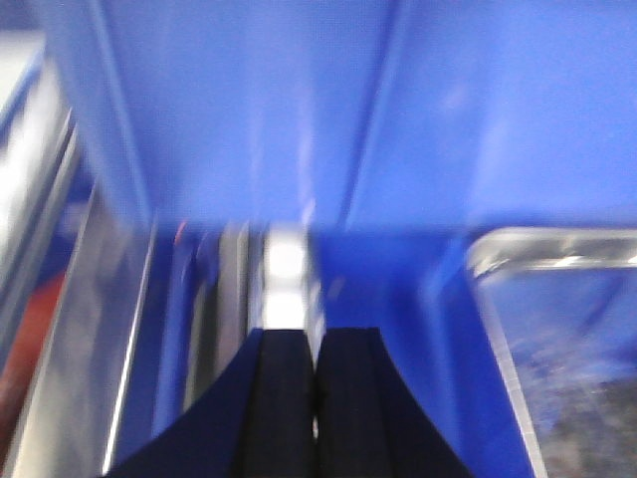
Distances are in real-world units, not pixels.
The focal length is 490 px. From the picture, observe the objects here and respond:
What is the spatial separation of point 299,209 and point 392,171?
50 mm

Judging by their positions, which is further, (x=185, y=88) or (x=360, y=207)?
(x=360, y=207)

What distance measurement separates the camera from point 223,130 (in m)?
0.212

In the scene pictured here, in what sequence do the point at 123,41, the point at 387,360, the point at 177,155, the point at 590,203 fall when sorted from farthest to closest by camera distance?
1. the point at 590,203
2. the point at 177,155
3. the point at 123,41
4. the point at 387,360

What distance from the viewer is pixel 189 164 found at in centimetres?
22.4

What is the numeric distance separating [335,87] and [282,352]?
0.416ft

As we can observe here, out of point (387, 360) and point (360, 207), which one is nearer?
point (387, 360)

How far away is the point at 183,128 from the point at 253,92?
3.5 centimetres

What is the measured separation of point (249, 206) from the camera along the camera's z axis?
0.246 meters

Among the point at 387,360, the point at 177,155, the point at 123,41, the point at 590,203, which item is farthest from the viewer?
the point at 590,203

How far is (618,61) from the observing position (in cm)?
19.8

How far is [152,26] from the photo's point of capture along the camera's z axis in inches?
6.80

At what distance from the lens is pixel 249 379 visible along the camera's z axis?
0.092 meters

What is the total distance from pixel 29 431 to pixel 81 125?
126 millimetres

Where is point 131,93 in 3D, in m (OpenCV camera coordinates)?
(-0.068, -0.048, 0.192)

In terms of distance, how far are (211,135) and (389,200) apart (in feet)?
0.314

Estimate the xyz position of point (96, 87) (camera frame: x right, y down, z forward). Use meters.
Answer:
(-0.079, -0.049, 0.188)

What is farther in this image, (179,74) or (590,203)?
(590,203)

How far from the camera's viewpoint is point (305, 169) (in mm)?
231

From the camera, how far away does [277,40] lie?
0.180 meters

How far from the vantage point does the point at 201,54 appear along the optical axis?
0.183 m

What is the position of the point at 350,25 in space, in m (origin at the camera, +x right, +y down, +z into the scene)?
(0.017, -0.069, 0.177)

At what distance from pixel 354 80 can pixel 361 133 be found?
0.093 ft
